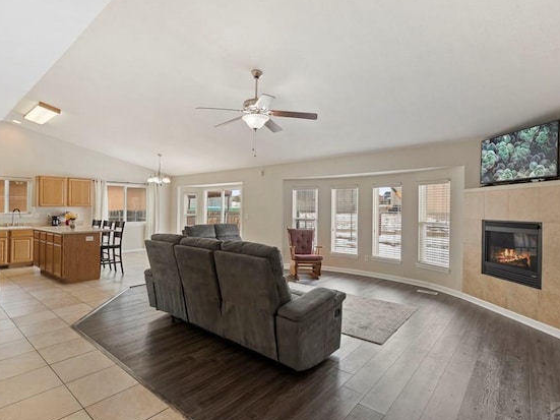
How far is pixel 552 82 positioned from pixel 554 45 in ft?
2.39

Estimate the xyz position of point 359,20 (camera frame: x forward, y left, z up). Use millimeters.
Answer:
(2794, -709, 1704)

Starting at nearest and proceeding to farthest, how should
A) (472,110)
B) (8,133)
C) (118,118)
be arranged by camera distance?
(472,110) → (118,118) → (8,133)

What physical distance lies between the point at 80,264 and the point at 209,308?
3735 mm

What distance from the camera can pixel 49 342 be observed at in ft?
9.99

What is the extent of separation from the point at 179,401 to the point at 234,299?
0.92m

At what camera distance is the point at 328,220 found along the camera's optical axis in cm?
716

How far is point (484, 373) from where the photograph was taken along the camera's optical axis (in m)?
2.77

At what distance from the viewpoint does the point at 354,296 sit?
504 cm

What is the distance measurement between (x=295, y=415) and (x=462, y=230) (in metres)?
4.36

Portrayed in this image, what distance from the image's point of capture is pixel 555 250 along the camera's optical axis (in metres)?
3.81

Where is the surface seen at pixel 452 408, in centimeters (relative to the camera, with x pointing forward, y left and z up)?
(227, -125, -144)

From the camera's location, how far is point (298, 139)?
5844mm

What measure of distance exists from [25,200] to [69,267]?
3.56m

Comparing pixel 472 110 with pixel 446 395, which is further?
pixel 472 110

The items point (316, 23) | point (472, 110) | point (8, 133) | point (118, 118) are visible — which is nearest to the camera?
point (316, 23)

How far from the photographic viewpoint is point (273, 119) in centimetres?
521

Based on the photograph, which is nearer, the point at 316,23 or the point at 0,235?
the point at 316,23

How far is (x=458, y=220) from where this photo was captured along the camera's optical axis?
17.6 ft

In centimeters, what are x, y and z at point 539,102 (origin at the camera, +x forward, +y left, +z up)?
(382, -309, 129)

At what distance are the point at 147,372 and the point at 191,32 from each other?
3.37m

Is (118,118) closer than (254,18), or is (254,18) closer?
(254,18)

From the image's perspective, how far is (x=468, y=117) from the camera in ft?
14.1
